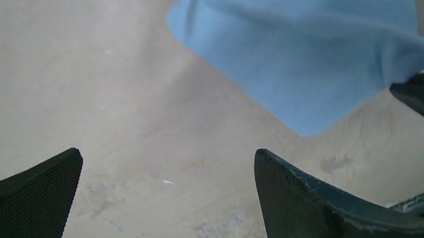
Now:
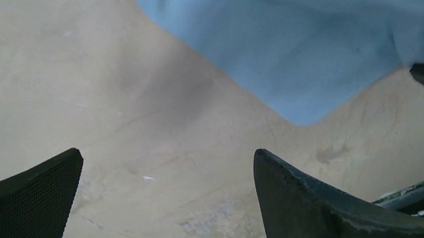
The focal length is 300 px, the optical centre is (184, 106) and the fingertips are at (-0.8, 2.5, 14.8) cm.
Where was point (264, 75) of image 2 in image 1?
[273, 90]
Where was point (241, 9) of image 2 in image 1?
[254, 34]
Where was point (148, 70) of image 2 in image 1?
[173, 83]
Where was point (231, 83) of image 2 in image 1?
[245, 96]
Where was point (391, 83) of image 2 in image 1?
[385, 101]
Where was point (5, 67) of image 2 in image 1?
[53, 79]
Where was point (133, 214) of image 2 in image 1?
[152, 217]
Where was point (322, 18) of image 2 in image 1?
[322, 43]
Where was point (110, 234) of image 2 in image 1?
[129, 237]
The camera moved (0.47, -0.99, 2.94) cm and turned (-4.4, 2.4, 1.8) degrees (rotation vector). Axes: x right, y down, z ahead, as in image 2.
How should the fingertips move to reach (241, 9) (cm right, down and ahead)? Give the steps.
In image 1: (254, 34)
Lens distortion: small
With the camera's turn undone = (254, 34) rotated by (4.4, -2.4, -1.8) degrees = (240, 8)
Parallax in x = 240 − 241 = -1 px, too small to triangulate
Depth by eye ≈ 15.2 cm
Right of the camera = (x − centre x) × depth / focal length = (241 − 184) × 15.2 / 300 = 2.9 cm
Down from the camera = (y − centre y) × depth / focal length = (9 − 106) × 15.2 / 300 = -4.9 cm
Offset = (right, down, depth) − fingertips = (2.9, -4.9, 15.2) − (-0.8, 2.5, 14.8) = (3.7, -7.4, 0.4) cm
Between the fingers? no
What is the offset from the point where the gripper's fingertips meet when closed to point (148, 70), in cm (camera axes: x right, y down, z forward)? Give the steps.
In image 1: (173, 83)
Lens distortion: small, but there's too little parallax to triangulate reliably
Depth by eye ≈ 17.7 cm
Right of the camera = (x − centre x) × depth / focal length = (148 − 184) × 17.7 / 300 = -2.1 cm
Down from the camera = (y − centre y) × depth / focal length = (70 − 106) × 17.7 / 300 = -2.1 cm
Offset = (right, down, depth) − fingertips = (-2.1, -2.1, 17.7) − (-0.8, 2.5, 14.8) = (-1.3, -4.6, 2.9) cm
Between the fingers? no
